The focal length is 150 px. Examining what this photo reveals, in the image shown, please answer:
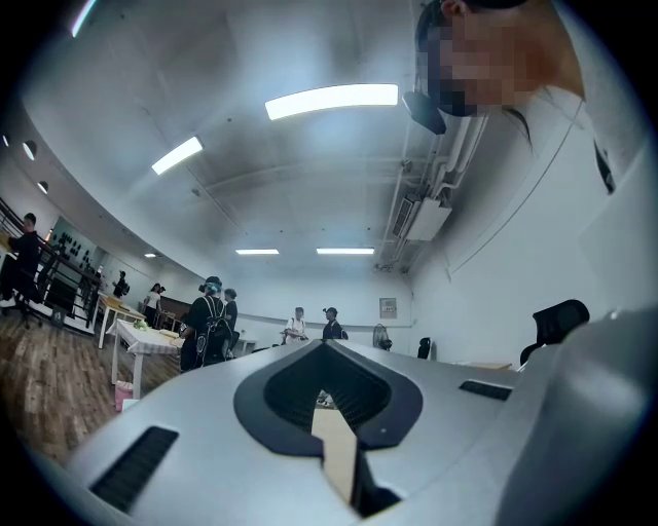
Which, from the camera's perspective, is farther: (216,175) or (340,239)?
(340,239)

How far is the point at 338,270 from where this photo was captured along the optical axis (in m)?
4.79

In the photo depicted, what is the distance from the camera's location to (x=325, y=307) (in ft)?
14.32

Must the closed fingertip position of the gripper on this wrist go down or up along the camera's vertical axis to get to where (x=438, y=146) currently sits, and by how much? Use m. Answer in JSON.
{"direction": "up", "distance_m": 1.547}

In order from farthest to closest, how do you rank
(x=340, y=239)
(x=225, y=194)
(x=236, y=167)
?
1. (x=340, y=239)
2. (x=225, y=194)
3. (x=236, y=167)

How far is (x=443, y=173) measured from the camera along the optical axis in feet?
4.94

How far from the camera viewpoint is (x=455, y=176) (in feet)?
5.10

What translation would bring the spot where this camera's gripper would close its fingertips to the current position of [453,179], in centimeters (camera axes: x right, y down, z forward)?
(173.1, -120.5, 151.9)

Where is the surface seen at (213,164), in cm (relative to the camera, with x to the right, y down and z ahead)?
(-220.6, -188.7, 227.9)

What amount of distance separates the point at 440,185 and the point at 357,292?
3419 millimetres

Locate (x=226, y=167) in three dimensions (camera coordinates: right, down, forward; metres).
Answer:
(-1.932, -1.811, 2.372)

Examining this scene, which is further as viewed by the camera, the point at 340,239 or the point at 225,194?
the point at 340,239

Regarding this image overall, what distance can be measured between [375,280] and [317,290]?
70.14 inches

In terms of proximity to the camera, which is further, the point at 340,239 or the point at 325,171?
the point at 340,239

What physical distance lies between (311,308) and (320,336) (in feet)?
2.76

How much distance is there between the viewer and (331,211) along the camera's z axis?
317.2 centimetres

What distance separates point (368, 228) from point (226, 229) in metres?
3.85

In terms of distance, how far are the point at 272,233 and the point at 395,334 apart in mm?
4255

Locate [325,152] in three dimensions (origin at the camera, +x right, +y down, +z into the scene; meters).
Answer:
(-0.039, -1.741, 2.140)

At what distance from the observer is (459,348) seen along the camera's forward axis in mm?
1824

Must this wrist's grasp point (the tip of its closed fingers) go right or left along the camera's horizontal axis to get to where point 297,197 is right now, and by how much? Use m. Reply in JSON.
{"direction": "left", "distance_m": 0.611}

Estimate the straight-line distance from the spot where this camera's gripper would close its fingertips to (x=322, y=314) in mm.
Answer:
4430

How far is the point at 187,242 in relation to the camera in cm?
326.0

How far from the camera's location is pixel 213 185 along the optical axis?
99.73 inches

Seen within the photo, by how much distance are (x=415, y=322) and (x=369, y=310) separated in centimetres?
127.4

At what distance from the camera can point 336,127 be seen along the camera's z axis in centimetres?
179.1

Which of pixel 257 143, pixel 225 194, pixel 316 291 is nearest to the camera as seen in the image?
pixel 257 143
